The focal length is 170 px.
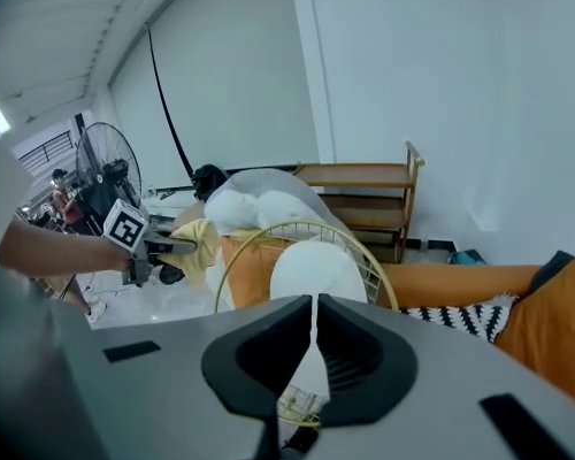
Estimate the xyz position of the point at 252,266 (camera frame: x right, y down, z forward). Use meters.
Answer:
(-0.153, 0.157, 0.761)

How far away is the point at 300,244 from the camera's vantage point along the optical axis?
1.654 ft

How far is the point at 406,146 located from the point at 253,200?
2.884 feet

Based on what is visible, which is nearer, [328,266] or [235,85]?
[328,266]

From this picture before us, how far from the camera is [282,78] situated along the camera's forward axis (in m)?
0.96

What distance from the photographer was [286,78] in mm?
948

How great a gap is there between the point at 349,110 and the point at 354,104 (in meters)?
0.05

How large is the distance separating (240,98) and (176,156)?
144.4 cm

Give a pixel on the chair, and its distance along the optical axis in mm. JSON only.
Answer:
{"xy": [316, 265], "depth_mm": 446}

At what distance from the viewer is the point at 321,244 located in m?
0.46

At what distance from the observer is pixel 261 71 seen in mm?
984

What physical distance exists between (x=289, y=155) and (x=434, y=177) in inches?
42.74

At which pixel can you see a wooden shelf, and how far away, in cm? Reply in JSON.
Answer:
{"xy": [366, 202], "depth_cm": 101.3}

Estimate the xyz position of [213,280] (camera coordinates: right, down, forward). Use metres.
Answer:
(-0.394, 0.265, 0.904)

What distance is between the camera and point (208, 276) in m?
0.92

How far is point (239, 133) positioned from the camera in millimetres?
1431

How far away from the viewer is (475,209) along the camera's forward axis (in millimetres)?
692

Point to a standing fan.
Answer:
(99,168)

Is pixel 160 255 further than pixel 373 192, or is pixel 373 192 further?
pixel 373 192

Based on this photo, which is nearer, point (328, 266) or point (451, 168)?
point (328, 266)
